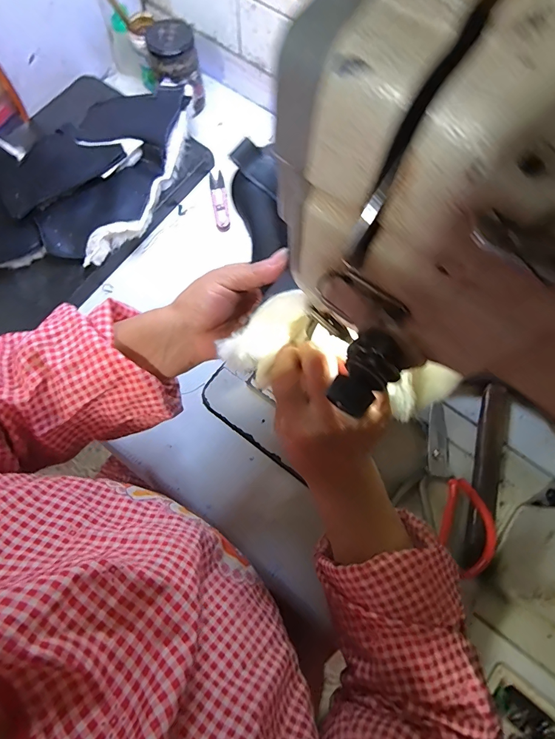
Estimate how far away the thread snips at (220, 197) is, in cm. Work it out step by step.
Edges: (217, 171), (225, 232)
Real size ≈ 8.8 cm
Apparent size = sqrt((225 - 217)^2 + (232 - 171)^2) = 62 px
Focal length ≈ 390 px
Depth = focal length * real size / apparent size = 390 * 8.8 / 62 = 55.4 cm
